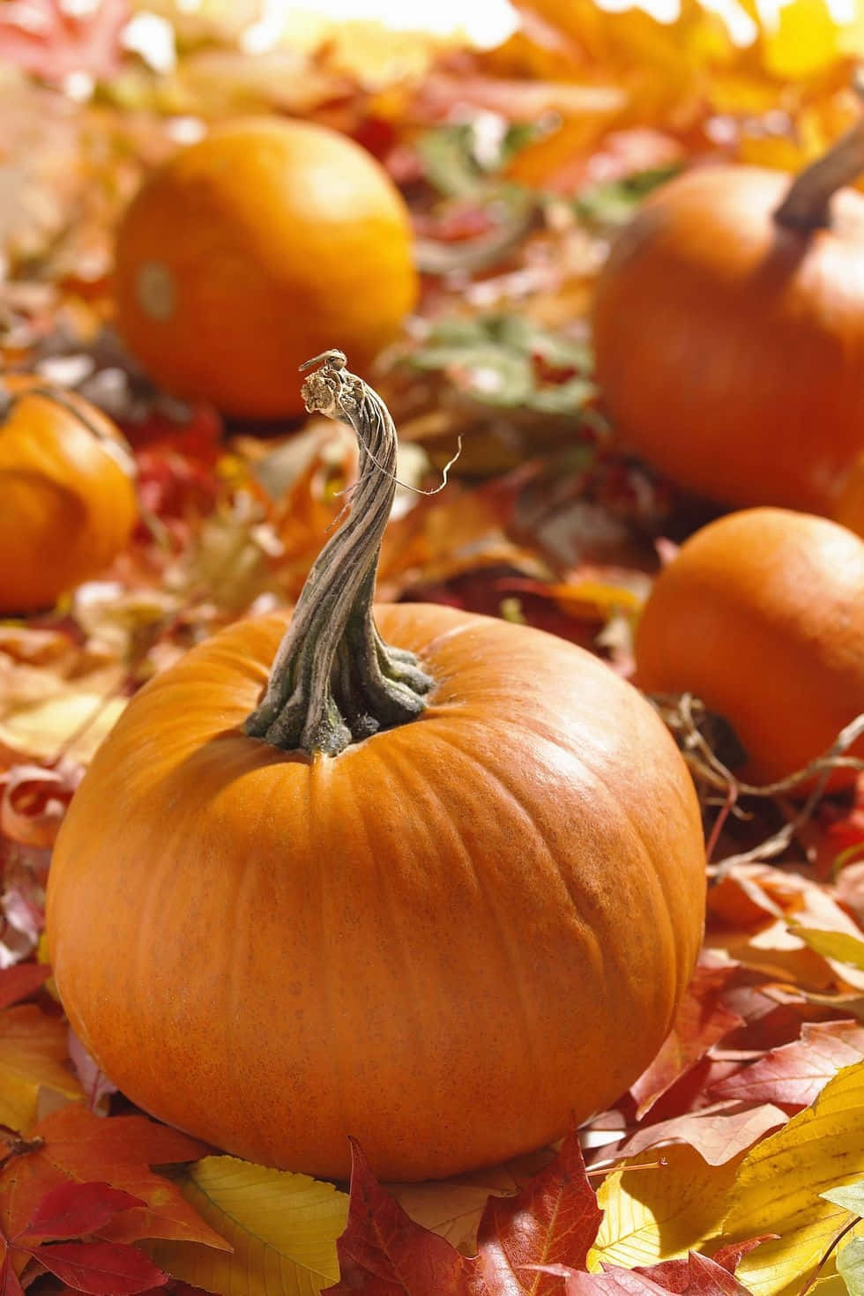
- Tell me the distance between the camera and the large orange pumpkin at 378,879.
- 52.5 centimetres
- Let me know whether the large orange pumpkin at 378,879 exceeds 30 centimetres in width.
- no
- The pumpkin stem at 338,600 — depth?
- 53.8 centimetres
